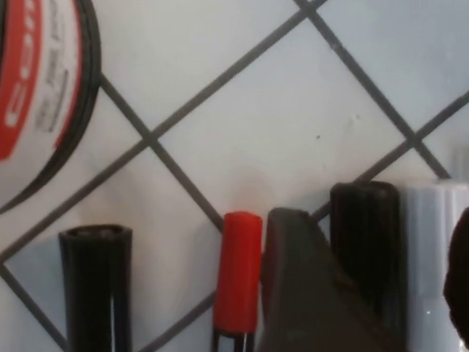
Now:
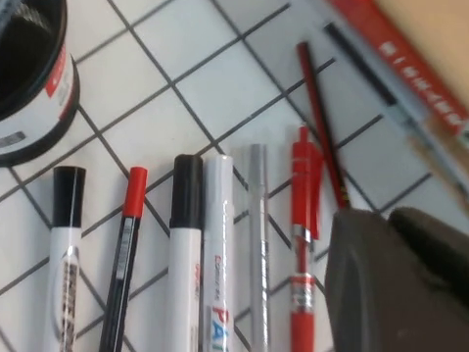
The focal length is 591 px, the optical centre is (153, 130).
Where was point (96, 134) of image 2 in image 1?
[145, 141]
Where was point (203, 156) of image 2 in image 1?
[390, 174]
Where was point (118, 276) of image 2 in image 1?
out of view
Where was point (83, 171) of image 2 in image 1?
[126, 234]
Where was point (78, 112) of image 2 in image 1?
[102, 92]
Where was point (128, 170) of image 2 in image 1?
[221, 216]
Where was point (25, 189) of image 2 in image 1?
[5, 272]
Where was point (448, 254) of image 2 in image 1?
on the gripper
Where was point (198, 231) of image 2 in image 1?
out of view
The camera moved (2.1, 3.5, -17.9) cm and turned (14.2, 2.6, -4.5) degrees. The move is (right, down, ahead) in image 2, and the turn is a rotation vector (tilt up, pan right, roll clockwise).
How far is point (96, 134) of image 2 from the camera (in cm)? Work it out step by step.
In image 1: (145, 141)
Lens distortion: small
With the camera's turn undone = (145, 141) rotated by (-14.2, -2.6, 4.5) degrees = (110, 290)
Disparity in y = 290 - 134 = 156 px
Pixels from centre = 290 - 130 = 160 px
Depth = (focal length · move down - pixels from centre · move ahead) / disparity = (591 · 3.5 - 160 · (-17.9)) / 156 = (2068.5 - (-2864)) / 156 = 4932.5 / 156 = 31.6 cm
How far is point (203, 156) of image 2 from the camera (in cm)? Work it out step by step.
In image 1: (390, 174)
Lens distortion: small
With the camera's turn undone = (390, 174) rotated by (-14.2, -2.6, 4.5) degrees = (361, 344)
Disparity in y = 344 - 156 = 188 px
Pixels from centre = 344 - 130 = 214 px
Depth = (focal length · move down - pixels from centre · move ahead) / disparity = (591 · 3.5 - 214 · (-17.9)) / 188 = (2068.5 - (-3830.6)) / 188 = 5899.1 / 188 = 31.4 cm
